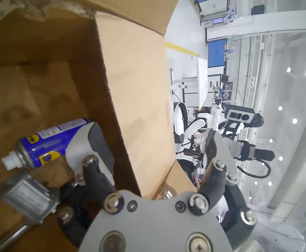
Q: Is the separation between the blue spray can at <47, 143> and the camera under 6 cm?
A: No
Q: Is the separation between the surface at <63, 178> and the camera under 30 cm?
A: Yes
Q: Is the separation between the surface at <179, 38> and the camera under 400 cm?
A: Yes
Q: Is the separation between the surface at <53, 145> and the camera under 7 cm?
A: No
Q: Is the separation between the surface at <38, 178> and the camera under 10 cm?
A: No
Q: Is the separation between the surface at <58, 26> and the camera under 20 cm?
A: Yes
